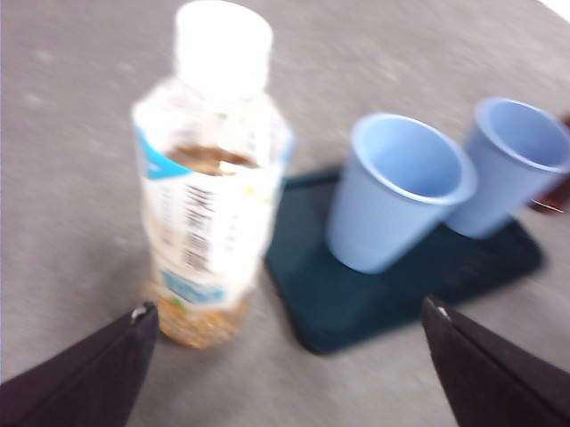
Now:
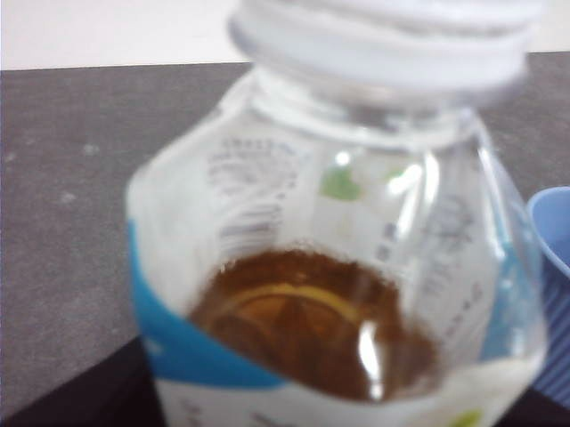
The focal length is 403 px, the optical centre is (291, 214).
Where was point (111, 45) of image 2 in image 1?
out of view
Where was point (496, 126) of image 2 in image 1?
[399, 54]
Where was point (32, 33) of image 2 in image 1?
out of view
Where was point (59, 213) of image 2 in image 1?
[31, 113]
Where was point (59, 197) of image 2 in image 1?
[28, 98]
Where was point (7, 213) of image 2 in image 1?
out of view
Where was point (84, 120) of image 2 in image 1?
[35, 25]
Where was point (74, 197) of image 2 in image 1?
[41, 99]
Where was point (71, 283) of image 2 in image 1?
[54, 168]
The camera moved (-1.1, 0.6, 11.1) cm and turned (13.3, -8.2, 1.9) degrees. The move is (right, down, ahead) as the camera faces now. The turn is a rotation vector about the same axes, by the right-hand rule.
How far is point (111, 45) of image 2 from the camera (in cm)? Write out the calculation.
In image 1: out of view, so can't triangulate
Depth: about 49.6 cm
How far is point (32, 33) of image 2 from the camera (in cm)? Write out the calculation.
In image 1: out of view, so can't triangulate
Depth: about 45.7 cm
